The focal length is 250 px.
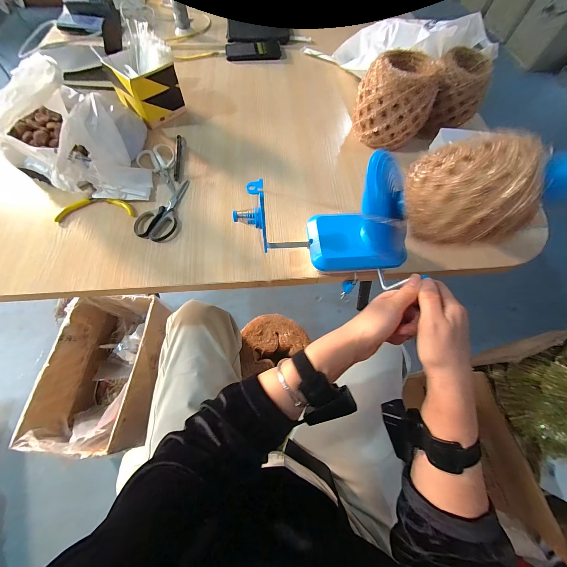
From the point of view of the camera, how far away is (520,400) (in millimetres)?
628

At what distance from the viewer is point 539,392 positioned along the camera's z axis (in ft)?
2.048

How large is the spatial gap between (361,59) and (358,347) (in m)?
0.753

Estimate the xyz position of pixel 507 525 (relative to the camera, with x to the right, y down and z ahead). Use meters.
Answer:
(0.670, 0.725, 0.738)

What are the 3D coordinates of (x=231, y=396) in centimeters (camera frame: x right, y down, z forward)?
(-6.5, 14.2, 31.0)

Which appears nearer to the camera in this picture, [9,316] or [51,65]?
[51,65]

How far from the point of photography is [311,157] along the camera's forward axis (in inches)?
21.79

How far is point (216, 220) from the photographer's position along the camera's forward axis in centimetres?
46.4

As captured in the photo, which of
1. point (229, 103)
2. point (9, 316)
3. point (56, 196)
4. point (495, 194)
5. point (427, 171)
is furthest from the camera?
point (9, 316)

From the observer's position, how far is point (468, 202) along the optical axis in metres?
0.240

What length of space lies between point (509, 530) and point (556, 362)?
21.46 inches

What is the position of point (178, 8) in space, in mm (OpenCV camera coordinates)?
(-310, -814, 729)

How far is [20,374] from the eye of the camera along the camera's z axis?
1045 millimetres

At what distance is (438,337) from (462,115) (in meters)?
0.544

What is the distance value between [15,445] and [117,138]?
2.616 ft

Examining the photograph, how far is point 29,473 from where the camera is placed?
849mm

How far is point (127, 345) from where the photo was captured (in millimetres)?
867

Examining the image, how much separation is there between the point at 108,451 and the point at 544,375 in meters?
1.143

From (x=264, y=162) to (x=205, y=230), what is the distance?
0.698ft

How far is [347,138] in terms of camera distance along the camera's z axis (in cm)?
58.1

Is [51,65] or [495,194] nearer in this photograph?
[495,194]

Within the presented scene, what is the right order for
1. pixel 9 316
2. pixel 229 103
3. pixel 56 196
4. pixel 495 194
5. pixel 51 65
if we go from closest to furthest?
pixel 495 194 → pixel 51 65 → pixel 56 196 → pixel 229 103 → pixel 9 316
